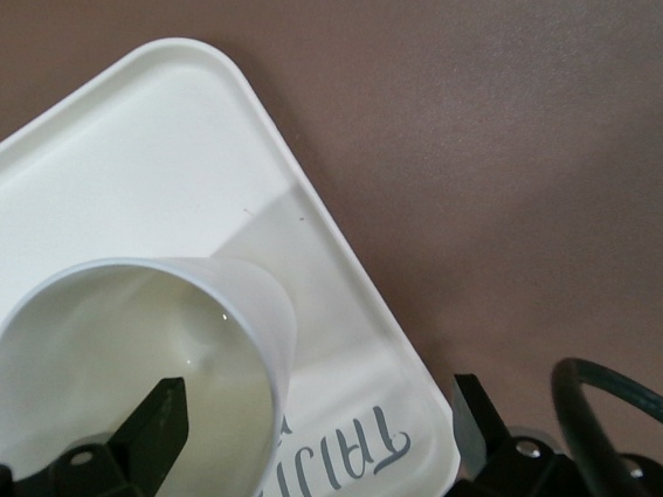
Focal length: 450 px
To centre the cup at pixel (110,326), which direction would be counterproductive to pan, left or right? right
Which side border of the image, right or left, has less space between it and the cup at pixel (110,326)? left
